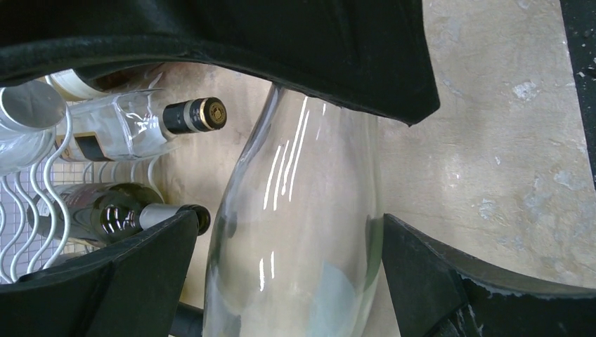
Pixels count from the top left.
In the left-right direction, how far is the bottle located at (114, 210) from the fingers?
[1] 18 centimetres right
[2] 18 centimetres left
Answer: [2] 18 centimetres left
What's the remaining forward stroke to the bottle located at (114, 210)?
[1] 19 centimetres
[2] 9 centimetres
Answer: [2] 9 centimetres
